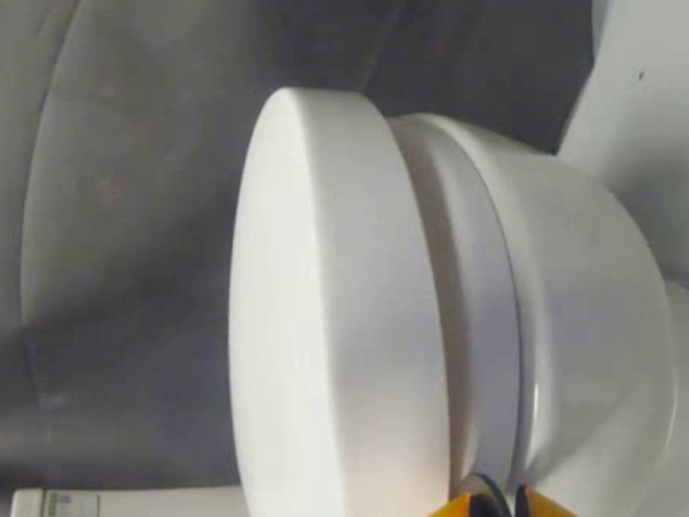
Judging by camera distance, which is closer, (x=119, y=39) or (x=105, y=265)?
(x=119, y=39)

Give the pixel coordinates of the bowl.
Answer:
[590,331]

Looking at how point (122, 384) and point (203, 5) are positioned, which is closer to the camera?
point (203, 5)

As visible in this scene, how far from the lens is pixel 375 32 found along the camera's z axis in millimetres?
602

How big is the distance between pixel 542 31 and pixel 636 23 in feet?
0.50

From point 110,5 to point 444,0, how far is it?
0.42 meters

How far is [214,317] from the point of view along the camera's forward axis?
73.1 centimetres

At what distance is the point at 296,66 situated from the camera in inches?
23.48

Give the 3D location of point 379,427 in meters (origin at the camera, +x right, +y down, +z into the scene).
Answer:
(0.008, 0.053, 0.138)

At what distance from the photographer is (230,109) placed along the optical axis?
1.973ft

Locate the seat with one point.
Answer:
[472,299]

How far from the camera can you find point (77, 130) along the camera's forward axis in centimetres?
55.7

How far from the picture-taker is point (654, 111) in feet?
1.95

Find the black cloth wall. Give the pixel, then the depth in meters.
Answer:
(180,26), 0.534 meters

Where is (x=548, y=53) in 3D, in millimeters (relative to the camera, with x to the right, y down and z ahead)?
(276, -356, 683)

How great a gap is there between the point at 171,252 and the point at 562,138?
23.95 inches

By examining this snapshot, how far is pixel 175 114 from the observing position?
0.58m

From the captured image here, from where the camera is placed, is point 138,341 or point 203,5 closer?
point 203,5

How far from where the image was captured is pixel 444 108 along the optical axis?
683 millimetres

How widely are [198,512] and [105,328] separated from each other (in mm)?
330
